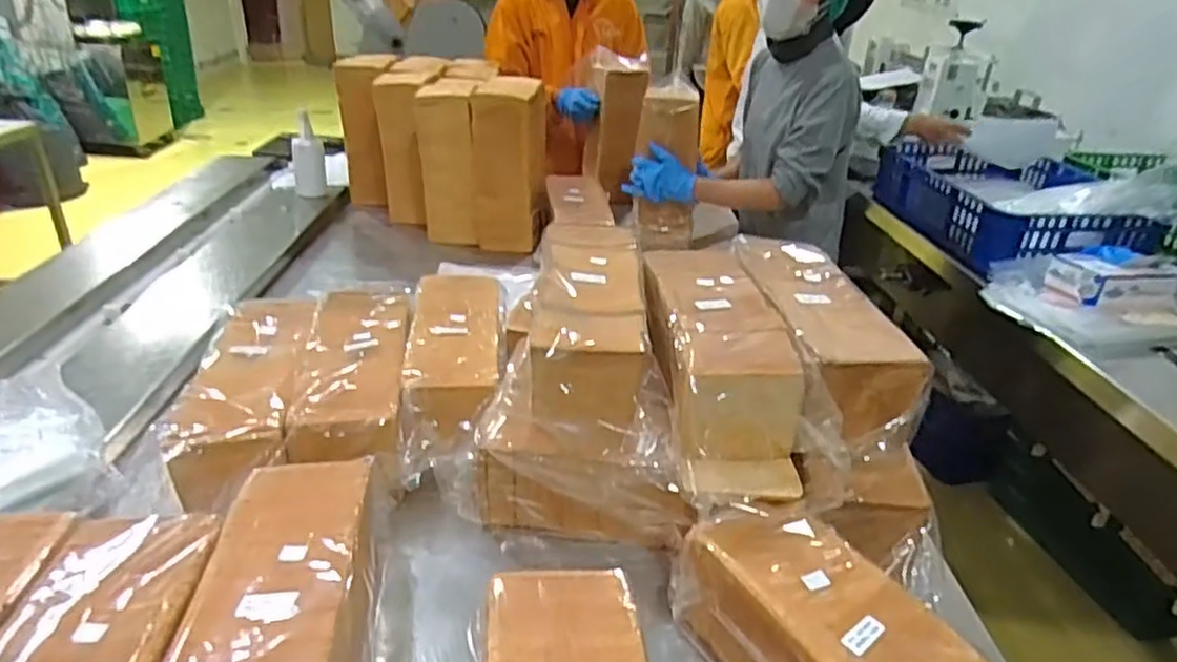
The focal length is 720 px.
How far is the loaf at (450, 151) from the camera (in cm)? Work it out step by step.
Edge pixels: (447, 77), (445, 244)
Actual span ~ 37.0 cm
Apparent span = sqrt((447 - 445)**2 + (244 - 77)**2) = 167 px
Distance from the camera = focal length * actual span / apparent span = 720 * 37.0 / 167 = 159.5 cm
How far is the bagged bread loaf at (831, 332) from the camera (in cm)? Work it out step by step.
Edge pixels: (752, 236), (869, 435)
Actual span ~ 30.6 cm
Apparent span = sqrt((869 - 752)**2 + (435 - 236)**2) = 231 px
Distance from the camera = focal length * actual span / apparent span = 720 * 30.6 / 231 = 95.4 cm
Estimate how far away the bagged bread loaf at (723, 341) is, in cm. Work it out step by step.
Edge pixels: (702, 249), (758, 460)
Actual span ~ 27.5 cm
Apparent span = sqrt((758 - 702)**2 + (460 - 249)**2) = 218 px
Distance from the camera = focal length * actual span / apparent span = 720 * 27.5 / 218 = 90.8 cm
